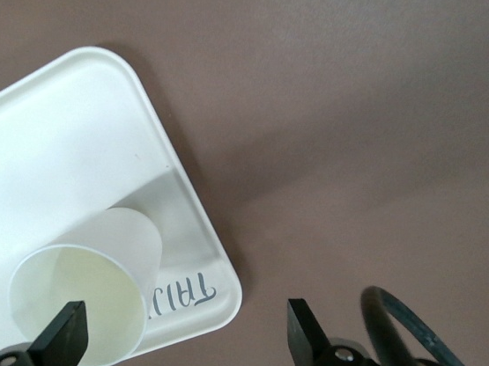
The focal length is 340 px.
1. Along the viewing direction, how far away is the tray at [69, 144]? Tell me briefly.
Somewhere near 23.8 centimetres.
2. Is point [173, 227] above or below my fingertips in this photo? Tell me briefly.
In the photo, point [173, 227] is above the fingertips.
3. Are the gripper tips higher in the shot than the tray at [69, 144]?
No.
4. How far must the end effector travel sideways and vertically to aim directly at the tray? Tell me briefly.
It needs 8.6 centimetres to the left and 7.6 centimetres up.
